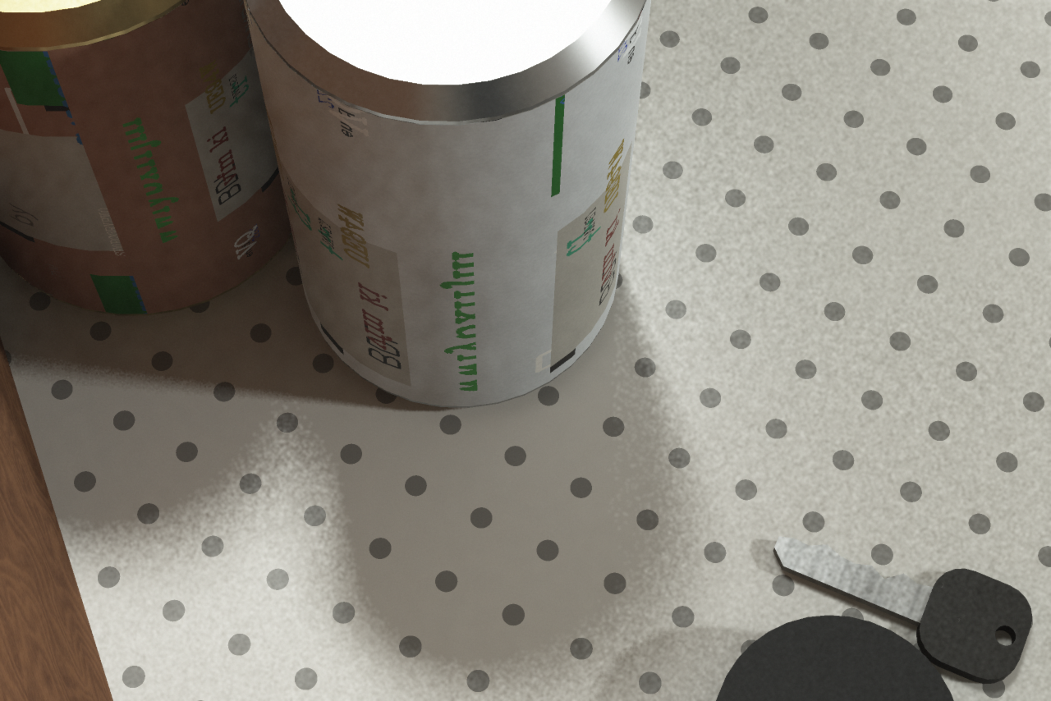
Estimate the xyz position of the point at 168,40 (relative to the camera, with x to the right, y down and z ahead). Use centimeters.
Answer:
(-5.9, -5.1, 33.3)

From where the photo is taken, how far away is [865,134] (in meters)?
0.440

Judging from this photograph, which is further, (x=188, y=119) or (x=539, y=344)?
(x=539, y=344)

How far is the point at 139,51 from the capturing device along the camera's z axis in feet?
1.086

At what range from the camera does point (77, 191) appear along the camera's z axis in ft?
1.203

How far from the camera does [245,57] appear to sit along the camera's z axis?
35.6cm

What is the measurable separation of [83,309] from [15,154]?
0.227ft

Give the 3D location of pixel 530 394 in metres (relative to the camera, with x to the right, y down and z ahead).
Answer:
(0.001, 0.009, 0.414)

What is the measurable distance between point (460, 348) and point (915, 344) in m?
0.101

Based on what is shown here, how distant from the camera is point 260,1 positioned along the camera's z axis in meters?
0.310

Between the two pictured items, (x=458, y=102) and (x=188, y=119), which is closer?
(x=458, y=102)

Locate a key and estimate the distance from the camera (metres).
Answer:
[936, 611], 0.393 metres

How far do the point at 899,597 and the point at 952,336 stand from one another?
0.060 meters

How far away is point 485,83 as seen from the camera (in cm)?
30.3

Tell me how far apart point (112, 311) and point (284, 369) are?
0.122ft

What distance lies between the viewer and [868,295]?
424mm

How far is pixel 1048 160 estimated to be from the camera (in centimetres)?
43.8

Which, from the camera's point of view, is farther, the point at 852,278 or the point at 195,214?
the point at 852,278
